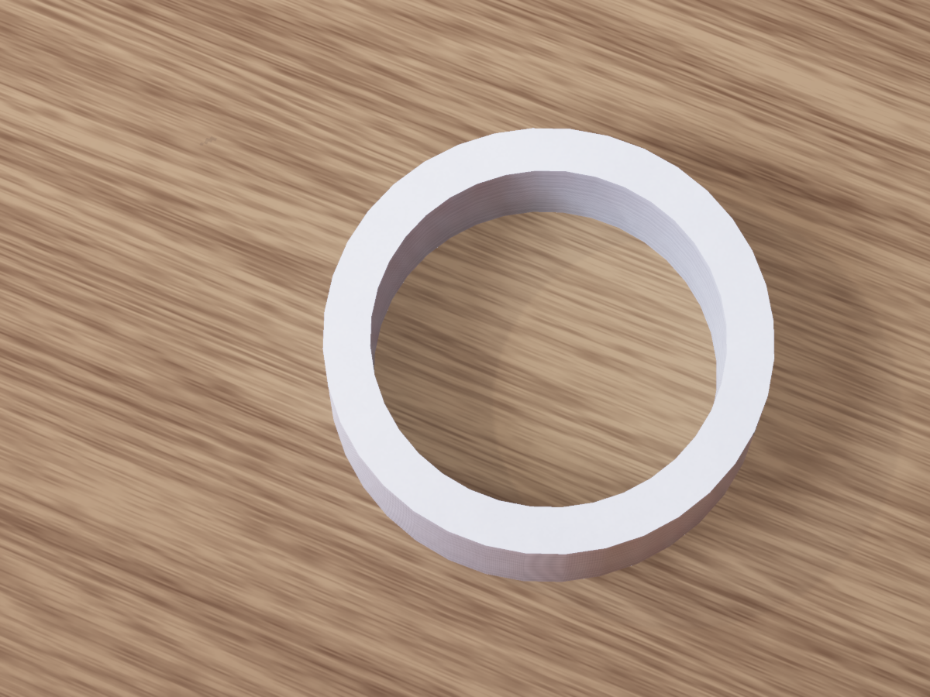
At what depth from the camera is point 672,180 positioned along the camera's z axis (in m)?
0.570

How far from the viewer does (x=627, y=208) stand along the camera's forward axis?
1.901 ft

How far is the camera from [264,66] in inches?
23.83

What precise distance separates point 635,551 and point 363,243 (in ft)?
0.288

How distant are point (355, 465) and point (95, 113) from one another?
0.347 feet

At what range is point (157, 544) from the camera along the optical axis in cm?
56.8

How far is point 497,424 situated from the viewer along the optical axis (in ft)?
1.894

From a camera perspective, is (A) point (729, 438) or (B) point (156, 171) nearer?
(A) point (729, 438)

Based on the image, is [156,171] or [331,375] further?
[156,171]

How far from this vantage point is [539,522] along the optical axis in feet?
1.789

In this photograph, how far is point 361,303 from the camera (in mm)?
561

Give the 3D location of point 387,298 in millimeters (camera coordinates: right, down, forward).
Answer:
(-17, -11, 580)

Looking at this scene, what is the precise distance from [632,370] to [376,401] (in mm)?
63

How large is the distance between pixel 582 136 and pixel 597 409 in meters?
0.060

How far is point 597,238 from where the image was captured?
592 mm

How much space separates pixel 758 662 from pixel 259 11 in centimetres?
18.9

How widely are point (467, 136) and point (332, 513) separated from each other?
94mm

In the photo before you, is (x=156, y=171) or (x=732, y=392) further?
(x=156, y=171)

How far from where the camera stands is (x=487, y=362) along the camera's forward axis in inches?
22.91

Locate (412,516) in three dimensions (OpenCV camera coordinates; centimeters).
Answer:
(-1.1, 3.5, 55.2)

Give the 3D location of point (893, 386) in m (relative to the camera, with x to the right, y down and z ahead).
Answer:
(0.095, 0.008, 0.580)
